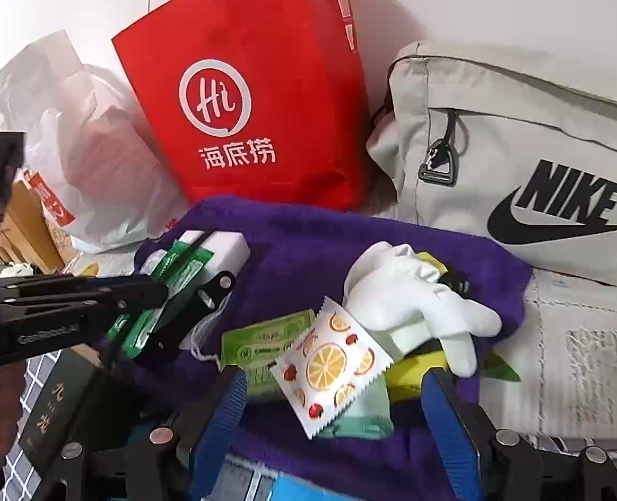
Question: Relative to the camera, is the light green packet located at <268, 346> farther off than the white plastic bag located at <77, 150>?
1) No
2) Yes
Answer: 1

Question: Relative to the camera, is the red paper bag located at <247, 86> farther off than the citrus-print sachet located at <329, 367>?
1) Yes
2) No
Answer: 1

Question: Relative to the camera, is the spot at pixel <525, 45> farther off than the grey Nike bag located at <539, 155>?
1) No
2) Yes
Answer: 2

